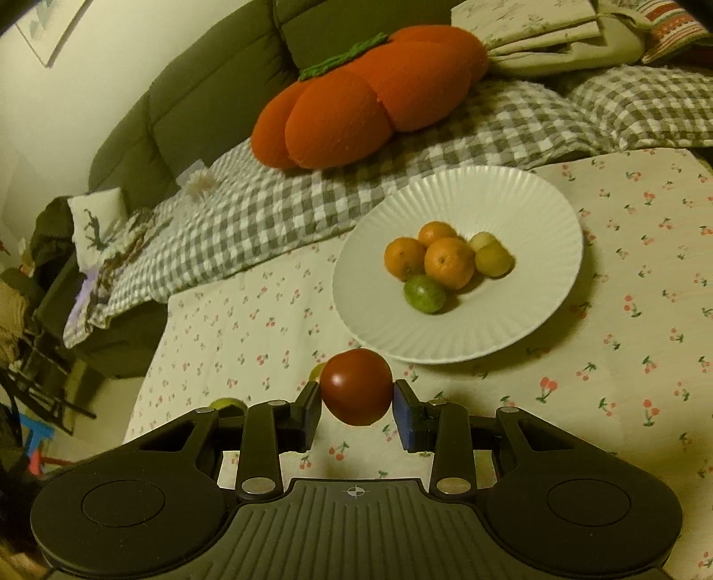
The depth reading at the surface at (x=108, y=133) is 103.4 centimeters.
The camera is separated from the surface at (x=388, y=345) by 22.7 centimeters.
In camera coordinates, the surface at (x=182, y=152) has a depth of 90.3 centimeters.
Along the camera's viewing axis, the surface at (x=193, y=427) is 7.9 centimeters out.
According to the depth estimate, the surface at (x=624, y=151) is 23.6 centimeters from the camera.
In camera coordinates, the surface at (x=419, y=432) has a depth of 9.5 centimeters.
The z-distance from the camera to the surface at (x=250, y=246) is 44.4 centimeters.
